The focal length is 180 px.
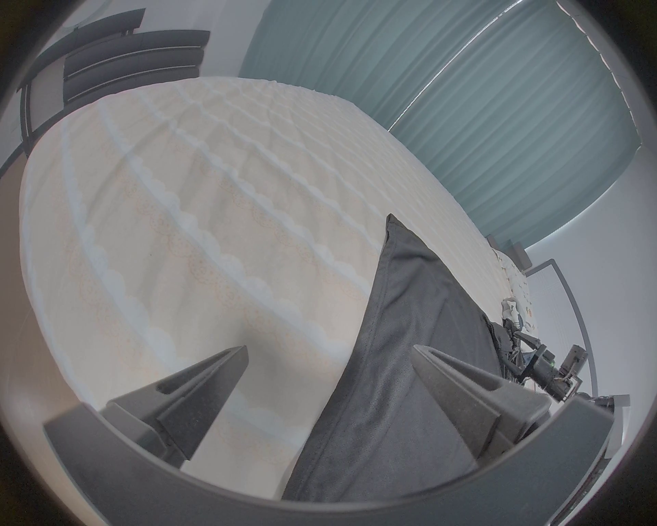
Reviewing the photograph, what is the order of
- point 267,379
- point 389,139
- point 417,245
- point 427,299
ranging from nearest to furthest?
point 267,379, point 427,299, point 417,245, point 389,139

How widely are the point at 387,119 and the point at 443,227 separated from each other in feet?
3.905

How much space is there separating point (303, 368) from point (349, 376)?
1.60 inches

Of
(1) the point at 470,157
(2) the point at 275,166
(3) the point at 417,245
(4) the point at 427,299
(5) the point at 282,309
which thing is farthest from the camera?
(1) the point at 470,157

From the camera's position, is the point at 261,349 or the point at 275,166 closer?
the point at 261,349

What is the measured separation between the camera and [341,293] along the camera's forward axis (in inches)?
6.81

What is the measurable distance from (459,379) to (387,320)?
5.38 inches

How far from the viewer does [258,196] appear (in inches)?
6.89

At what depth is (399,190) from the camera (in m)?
0.405

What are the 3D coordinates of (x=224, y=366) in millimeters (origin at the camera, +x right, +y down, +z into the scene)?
(-48, 49, 69)

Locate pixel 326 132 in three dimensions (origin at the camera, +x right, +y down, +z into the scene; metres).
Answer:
(-0.002, -0.308, 0.363)

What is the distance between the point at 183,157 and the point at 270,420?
0.260 m

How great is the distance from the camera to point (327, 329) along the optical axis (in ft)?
0.485

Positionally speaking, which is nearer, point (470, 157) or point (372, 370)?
point (372, 370)

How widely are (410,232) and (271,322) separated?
27.3 centimetres

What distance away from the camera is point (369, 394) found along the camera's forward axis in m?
0.130

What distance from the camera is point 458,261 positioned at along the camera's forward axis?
1.350 feet

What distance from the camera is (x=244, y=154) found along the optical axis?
193mm

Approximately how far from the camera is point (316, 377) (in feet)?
0.404

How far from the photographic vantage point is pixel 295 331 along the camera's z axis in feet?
0.438

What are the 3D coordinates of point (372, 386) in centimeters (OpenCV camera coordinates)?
(4.0, 11.0, 13.5)

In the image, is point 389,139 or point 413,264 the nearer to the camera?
point 413,264

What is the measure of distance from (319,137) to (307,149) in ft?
0.289
